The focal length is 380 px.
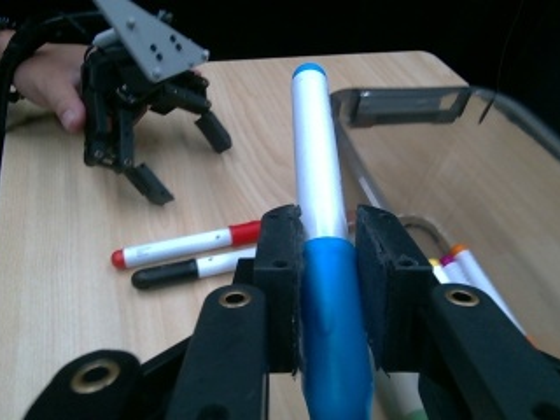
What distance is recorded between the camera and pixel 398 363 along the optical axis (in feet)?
0.25

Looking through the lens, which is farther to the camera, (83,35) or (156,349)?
(83,35)

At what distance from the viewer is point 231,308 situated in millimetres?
66

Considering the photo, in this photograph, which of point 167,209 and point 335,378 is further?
point 167,209

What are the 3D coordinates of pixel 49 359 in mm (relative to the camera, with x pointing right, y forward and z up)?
(-145, 245, -95)

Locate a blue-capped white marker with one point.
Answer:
[321, 219]

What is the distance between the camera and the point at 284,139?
42.4 cm

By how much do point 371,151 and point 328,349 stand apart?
23.8cm

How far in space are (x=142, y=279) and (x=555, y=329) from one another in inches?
12.11

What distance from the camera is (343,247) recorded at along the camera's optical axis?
101 millimetres

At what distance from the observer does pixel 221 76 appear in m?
0.49

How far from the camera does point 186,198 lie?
1.143 ft

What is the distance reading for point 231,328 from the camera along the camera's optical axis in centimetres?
6.1

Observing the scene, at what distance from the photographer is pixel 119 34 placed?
0.846ft

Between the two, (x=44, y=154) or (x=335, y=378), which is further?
(x=44, y=154)

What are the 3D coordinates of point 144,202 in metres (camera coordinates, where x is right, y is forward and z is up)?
(-0.119, 0.339, 0.007)

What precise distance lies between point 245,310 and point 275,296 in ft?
0.03

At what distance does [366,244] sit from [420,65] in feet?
1.92
